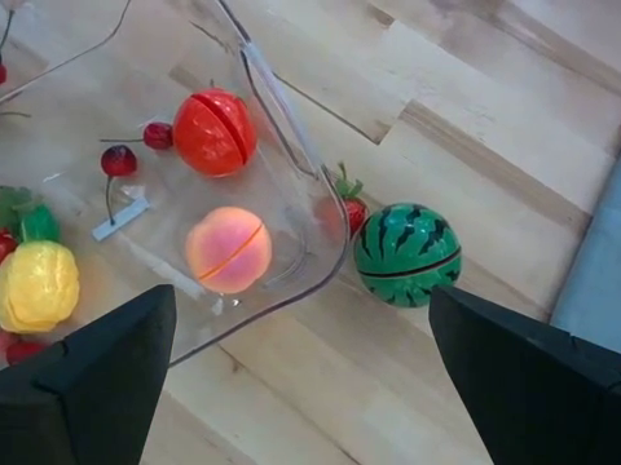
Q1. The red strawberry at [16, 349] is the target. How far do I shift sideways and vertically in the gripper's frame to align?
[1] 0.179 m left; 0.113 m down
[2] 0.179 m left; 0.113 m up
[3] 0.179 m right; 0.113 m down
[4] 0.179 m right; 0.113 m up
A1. 1

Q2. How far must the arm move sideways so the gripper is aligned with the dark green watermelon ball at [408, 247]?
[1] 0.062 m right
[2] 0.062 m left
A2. 1

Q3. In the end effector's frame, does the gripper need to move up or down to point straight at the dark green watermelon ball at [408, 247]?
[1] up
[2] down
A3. 2

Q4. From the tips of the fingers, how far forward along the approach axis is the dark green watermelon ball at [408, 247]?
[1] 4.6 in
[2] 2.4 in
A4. 1

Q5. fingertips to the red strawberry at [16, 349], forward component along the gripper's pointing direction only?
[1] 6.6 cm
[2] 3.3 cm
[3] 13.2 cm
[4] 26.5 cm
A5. 3

